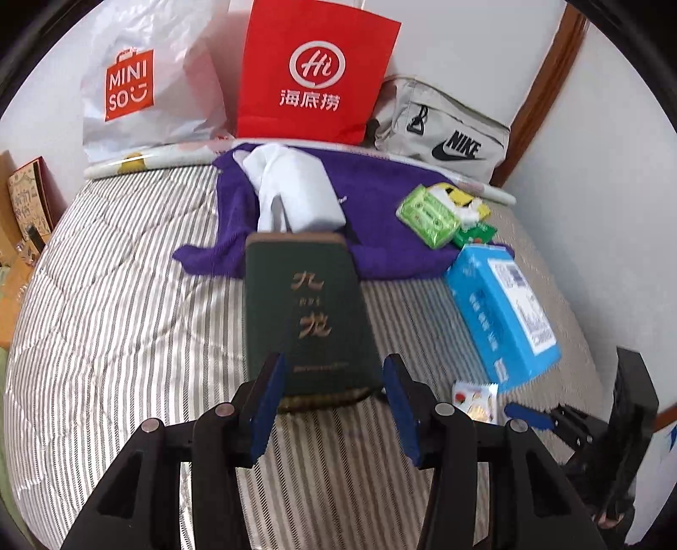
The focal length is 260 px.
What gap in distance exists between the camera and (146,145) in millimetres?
259

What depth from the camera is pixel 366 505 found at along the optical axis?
145mm

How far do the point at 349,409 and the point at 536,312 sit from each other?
0.226 metres

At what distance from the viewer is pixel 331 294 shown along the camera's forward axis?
166 mm

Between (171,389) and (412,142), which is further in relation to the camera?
(412,142)

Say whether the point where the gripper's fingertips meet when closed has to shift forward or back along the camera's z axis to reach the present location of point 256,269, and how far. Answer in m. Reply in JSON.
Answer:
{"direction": "forward", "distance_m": 0.034}

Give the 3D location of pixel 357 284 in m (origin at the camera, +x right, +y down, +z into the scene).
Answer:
(0.016, -0.006, 0.178)

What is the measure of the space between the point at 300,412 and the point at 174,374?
102 mm

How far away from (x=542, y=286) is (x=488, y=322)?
283mm

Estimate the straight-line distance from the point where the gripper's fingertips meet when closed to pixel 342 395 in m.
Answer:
0.029

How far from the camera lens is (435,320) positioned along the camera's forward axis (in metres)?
0.259

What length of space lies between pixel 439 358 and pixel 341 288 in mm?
134

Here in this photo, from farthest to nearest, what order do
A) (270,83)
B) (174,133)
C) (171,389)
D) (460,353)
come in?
(270,83)
(174,133)
(460,353)
(171,389)

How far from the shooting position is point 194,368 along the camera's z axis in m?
0.174

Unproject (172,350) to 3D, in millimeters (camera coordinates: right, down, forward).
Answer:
(-130, 46, 176)

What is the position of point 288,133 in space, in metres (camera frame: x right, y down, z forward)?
(-0.077, -0.272, 0.375)

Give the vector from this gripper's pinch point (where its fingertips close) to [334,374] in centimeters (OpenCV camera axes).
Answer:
(0.1, 0.9, 0.6)

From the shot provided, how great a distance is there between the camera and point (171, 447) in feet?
0.201

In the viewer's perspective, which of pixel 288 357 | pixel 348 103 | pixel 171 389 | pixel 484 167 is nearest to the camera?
pixel 288 357

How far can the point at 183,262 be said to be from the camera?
196mm

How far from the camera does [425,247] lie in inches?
12.13

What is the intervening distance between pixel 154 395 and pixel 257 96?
1.371 feet

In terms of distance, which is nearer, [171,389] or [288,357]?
[288,357]

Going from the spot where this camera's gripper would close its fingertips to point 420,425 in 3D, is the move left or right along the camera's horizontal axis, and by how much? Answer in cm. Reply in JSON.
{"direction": "right", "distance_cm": 2.8}

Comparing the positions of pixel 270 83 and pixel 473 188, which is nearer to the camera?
pixel 270 83

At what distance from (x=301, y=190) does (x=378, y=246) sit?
11.3 cm

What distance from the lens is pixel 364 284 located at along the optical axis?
0.261 m
